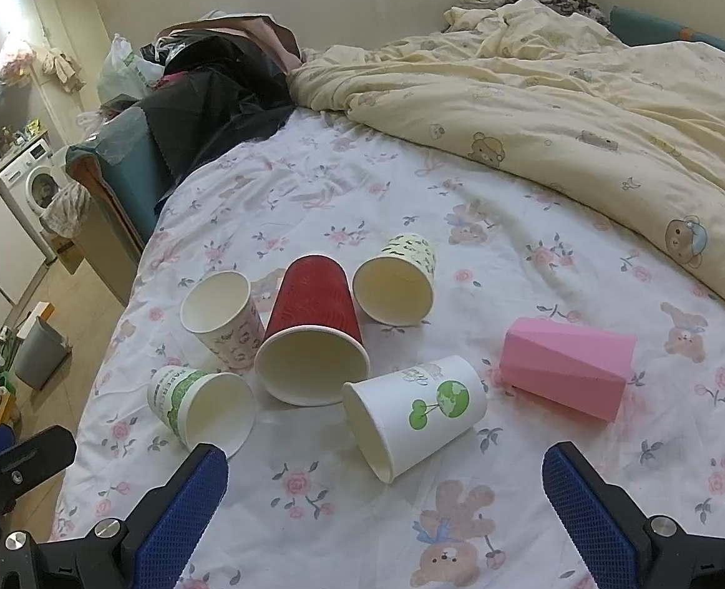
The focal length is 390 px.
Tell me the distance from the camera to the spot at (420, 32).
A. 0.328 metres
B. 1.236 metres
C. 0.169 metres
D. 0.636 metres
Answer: B. 1.236 metres
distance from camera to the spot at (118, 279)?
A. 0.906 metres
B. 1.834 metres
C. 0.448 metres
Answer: A. 0.906 metres
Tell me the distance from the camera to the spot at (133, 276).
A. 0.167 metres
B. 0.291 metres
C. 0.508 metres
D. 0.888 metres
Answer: D. 0.888 metres
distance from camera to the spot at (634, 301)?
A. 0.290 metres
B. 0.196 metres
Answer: A. 0.290 metres
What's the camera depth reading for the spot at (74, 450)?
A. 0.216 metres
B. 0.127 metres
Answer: B. 0.127 metres
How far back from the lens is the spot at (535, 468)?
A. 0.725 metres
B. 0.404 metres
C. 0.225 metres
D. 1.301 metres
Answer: C. 0.225 metres
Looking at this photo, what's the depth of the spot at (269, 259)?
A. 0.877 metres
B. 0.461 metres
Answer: B. 0.461 metres
